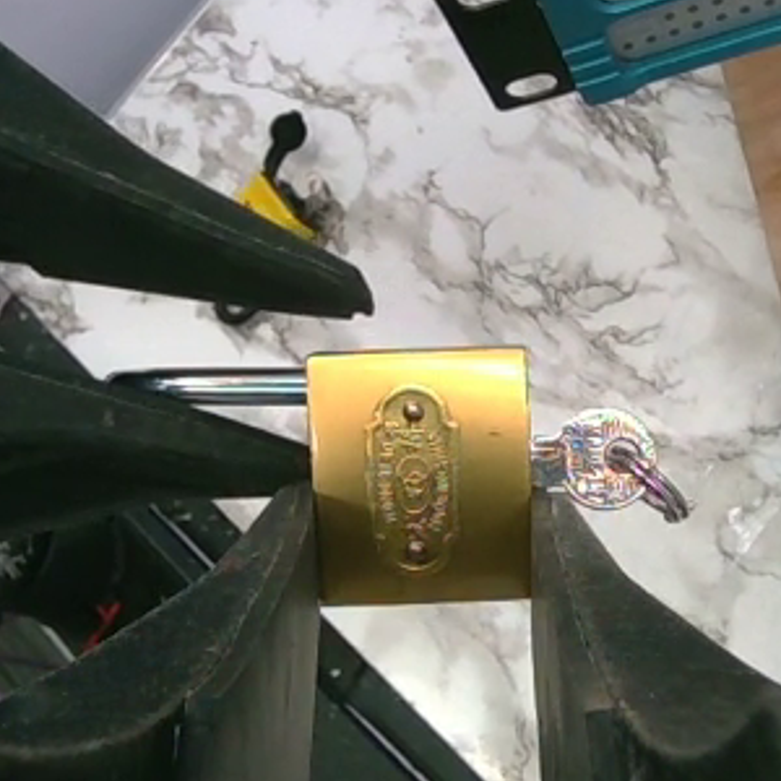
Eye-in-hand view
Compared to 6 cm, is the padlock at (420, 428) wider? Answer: No.
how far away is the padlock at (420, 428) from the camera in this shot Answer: 0.141 m.
